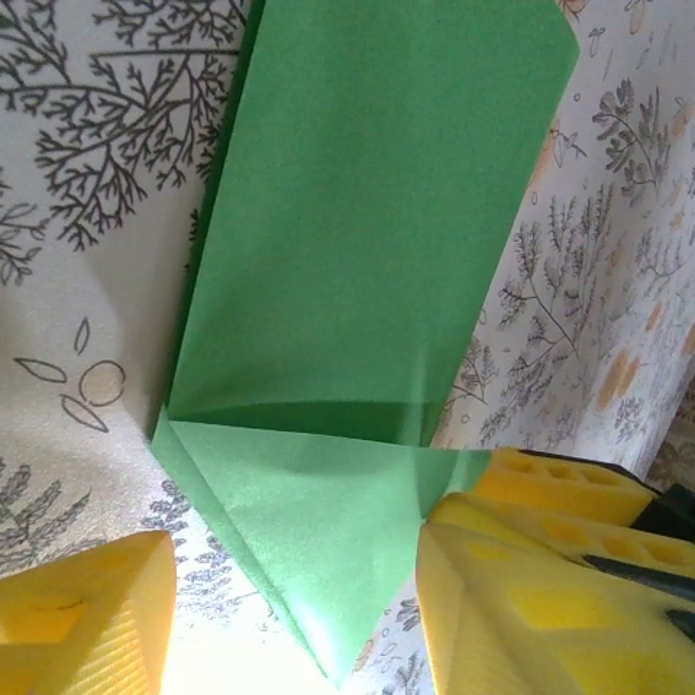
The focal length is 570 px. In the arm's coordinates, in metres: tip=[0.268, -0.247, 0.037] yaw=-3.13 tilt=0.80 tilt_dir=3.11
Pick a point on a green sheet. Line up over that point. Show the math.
Green sheet: pixel (388, 122)
Going straight down, the gripper lands at: (216, 495)
Gap right in the image ≈ 0.044 m
Gap up in the image ≈ 0.062 m
Image right, in the arm's axes = (cos(yaw), sin(yaw)) = (cos(-3.13), sin(-3.13)) = (-1.000, -0.012)
Image up, in the arm's axes = (-sin(yaw), cos(yaw)) = (0.012, -1.000)
Move = gap right × image right + gap up × image up = 0.044 × (-1.000, -0.012) + 0.062 × (0.012, -1.000) = (-0.043, -0.063) m
New position = tip + move = (0.268, -0.247) + (-0.043, -0.063) = (0.225, -0.310) m
Length of the move = √((-0.043)² + (-0.063)²) = 0.076 m
Lined up to begin with (within 0.02 m)? 0.076 ≥ 0.02, so no
